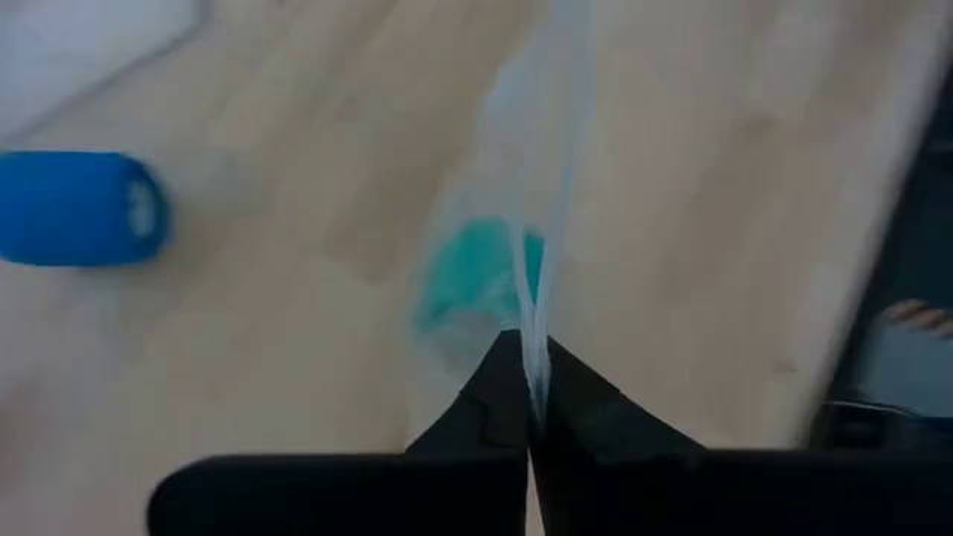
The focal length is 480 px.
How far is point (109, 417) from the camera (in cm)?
23.1
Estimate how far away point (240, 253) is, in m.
0.254
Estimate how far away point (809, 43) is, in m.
0.326
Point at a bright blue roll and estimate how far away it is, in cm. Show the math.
Position in the image: (84, 209)
Endpoints: (84, 152), (84, 265)
Span in the image = 265 - 152 = 113 px
Actual span ~ 5.1 cm
Depth = focal length * actual span / span in the image = 480 * 5.1 / 113 = 21.7 cm
